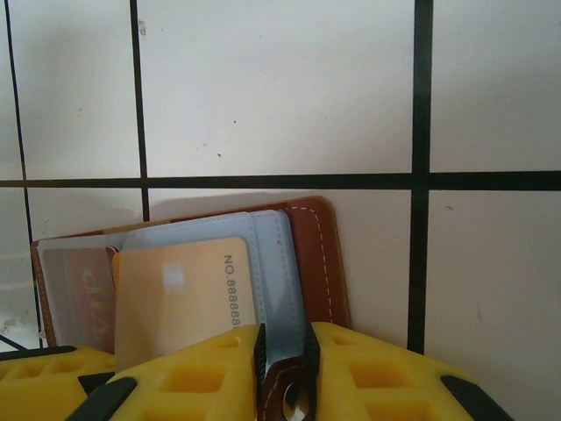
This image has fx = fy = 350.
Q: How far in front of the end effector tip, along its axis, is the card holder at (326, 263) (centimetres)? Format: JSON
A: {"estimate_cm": 0.9}
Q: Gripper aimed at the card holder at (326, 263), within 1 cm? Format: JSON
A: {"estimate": false}
